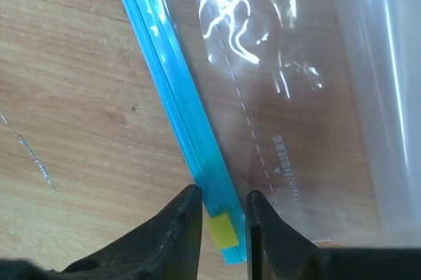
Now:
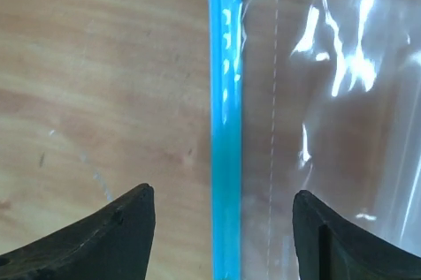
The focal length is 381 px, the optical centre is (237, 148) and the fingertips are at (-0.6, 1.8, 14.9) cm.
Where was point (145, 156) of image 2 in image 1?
[80, 116]
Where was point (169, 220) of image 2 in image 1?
[113, 191]
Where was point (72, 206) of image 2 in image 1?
[0, 177]
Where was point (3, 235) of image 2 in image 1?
out of view
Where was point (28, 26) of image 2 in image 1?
out of view
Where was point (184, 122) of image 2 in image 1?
[124, 71]
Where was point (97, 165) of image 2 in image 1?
[23, 128]
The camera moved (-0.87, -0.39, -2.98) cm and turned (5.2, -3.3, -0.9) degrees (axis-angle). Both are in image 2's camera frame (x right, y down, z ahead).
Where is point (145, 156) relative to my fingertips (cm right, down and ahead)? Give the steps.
Match in image 1: (80, 116)
Lens distortion: small
Corrected for the turn = (80, 116) rotated by (-5.2, 3.3, 0.9) degrees = (106, 149)
Disparity in x = 106 − 145 = -39 px
Pixels from centre = 106 − 237 = -131 px
Depth = (focal length × move right − pixels from centre × move ahead) ÷ disparity = (381 × (-0.87) − (-131) × (-2.98)) ÷ (-39) = (-331.47 − 390.38) ÷ (-39) = -721.85 ÷ (-39) = 18.5 cm
Right of the camera = (x − centre x) × depth ÷ focal length = (145 − 237) × 18.5 ÷ 381 = -4.5 cm
Down from the camera = (y − centre y) × depth ÷ focal length = (156 − 148) × 18.5 ÷ 381 = 0.4 cm
From the fingertips = (right, down, depth) − fingertips = (-4.5, 0.4, 18.5) − (-0.6, 1.8, 14.9) = (-3.9, -1.4, 3.6) cm
Between the fingers? no
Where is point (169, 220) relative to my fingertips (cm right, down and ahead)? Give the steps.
Match in image 1: (113, 191)
Lens distortion: small
Corrected for the turn = (113, 191) rotated by (-5.2, 3.3, 0.9) degrees = (134, 224)
Disparity in x = 134 − 169 = -35 px
Pixels from centre = 134 − 237 = -103 px
Depth = (focal length × move right − pixels from centre × move ahead) ÷ disparity = (381 × (-0.87) − (-103) × (-2.98)) ÷ (-35) = (-331.47 − 306.94) ÷ (-35) = -638.41 ÷ (-35) = 18.2 cm
Right of the camera = (x − centre x) × depth ÷ focal length = (169 − 237) × 18.2 ÷ 381 = -3.2 cm
Down from the camera = (y − centre y) × depth ÷ focal length = (220 − 148) × 18.2 ÷ 381 = 3.4 cm
From the fingertips = (right, down, depth) − fingertips = (-3.2, 3.4, 18.2) − (-0.6, 1.8, 14.9) = (-2.6, 1.6, 3.3) cm
Between the fingers? no
